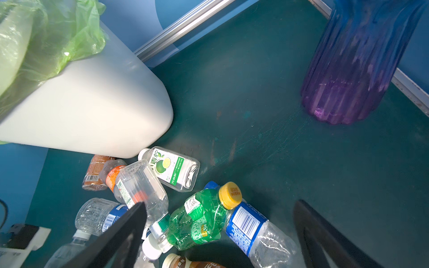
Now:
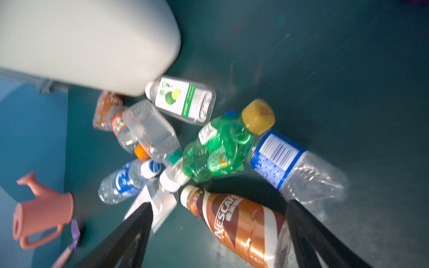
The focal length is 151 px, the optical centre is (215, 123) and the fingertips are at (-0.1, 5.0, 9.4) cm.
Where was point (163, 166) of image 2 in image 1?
[149, 231]
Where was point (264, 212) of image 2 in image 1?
out of view
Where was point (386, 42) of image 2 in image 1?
[311, 141]
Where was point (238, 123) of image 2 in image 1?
[216, 198]
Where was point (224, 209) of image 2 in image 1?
out of view
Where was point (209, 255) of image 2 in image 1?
out of view
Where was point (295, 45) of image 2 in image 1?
[257, 133]
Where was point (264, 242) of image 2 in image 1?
out of view
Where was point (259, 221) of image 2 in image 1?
out of view
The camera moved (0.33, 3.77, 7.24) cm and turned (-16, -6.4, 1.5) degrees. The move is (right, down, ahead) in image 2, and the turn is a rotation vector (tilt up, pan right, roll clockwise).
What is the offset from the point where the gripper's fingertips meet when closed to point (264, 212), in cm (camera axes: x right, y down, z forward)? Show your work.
Same point in image 1: out of view, so can't triangulate
Estimated depth ≈ 17.4 cm
Right of the camera ≈ 5.6 cm
Down from the camera ≈ 9.6 cm
Offset = (right, down, depth) - fingertips = (5.6, 9.6, 17.4) - (-0.1, 5.0, 9.4) = (5.7, 4.6, 8.0) cm
Between the fingers? no
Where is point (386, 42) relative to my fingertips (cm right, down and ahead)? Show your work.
Same point in image 1: (311, 141)
Lens distortion: small, but non-square pixels can throw off triangulation
Estimated depth ≈ 16.6 cm
Right of the camera ≈ 18.9 cm
Down from the camera ≈ -8.3 cm
Offset = (right, down, depth) - fingertips = (18.9, -8.3, 16.6) - (-0.1, 5.0, 9.4) = (19.0, -13.3, 7.2) cm
Between the fingers? no
